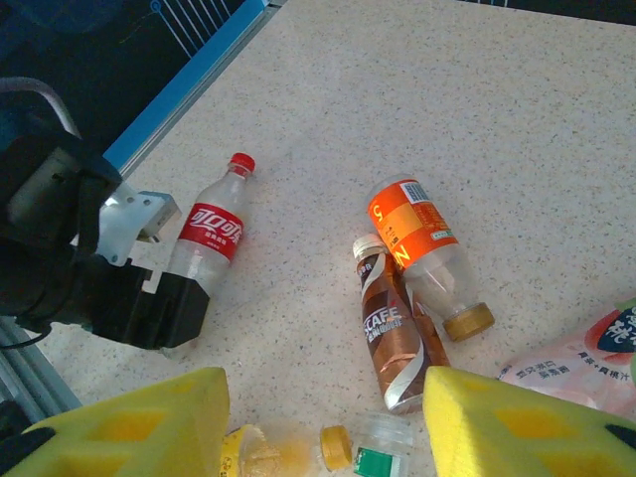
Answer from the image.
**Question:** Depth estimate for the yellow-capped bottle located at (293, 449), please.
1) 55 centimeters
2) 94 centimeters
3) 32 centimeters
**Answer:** 3)

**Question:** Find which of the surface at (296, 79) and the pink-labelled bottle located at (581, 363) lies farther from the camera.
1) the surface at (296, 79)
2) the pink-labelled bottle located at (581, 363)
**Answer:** 1)

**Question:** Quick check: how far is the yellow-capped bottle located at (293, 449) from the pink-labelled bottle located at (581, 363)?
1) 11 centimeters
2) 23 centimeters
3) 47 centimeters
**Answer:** 2)

